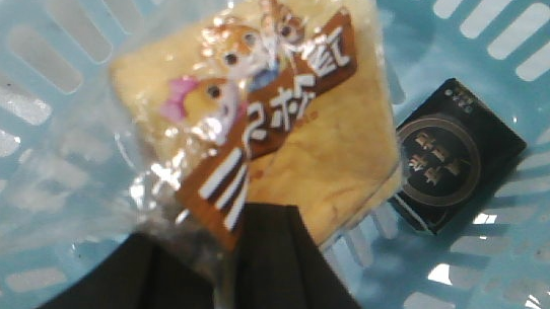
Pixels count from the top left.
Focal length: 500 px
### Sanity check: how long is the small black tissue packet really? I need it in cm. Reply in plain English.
The real-world length of the small black tissue packet comes to approximately 7.4 centimeters.

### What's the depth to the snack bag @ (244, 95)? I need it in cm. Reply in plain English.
The camera sees the snack bag @ (244, 95) at a depth of 10.8 centimeters.

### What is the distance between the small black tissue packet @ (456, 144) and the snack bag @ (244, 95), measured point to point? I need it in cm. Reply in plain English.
Measured in 3D, the distance from the small black tissue packet @ (456, 144) to the snack bag @ (244, 95) is 20.3 centimeters.

